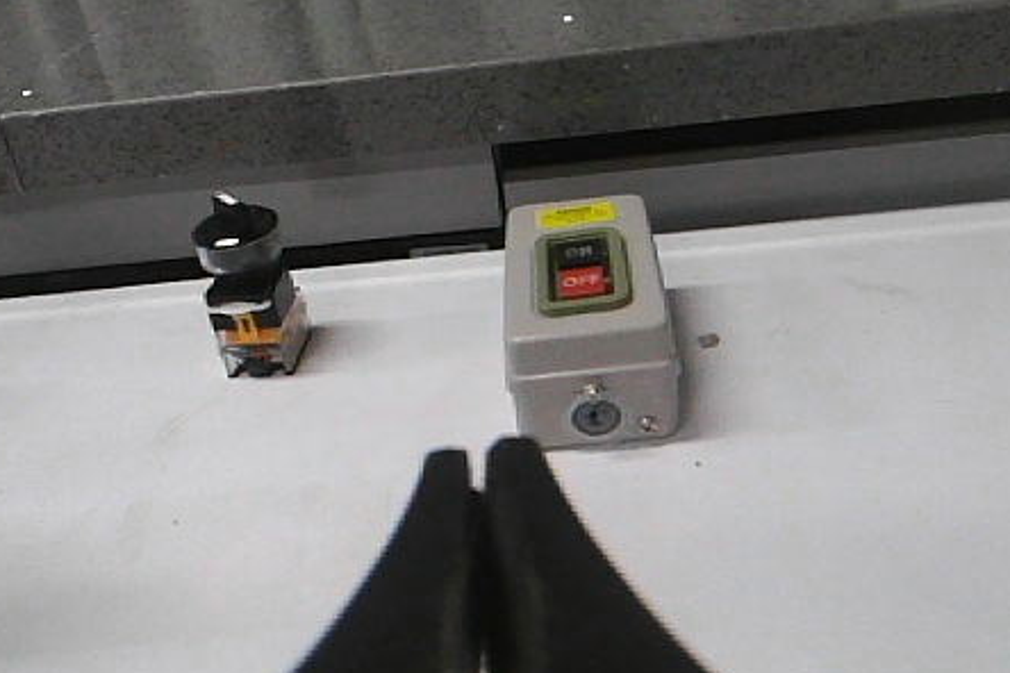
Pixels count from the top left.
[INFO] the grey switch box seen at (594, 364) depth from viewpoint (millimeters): 375
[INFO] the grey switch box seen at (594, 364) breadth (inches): 2.1
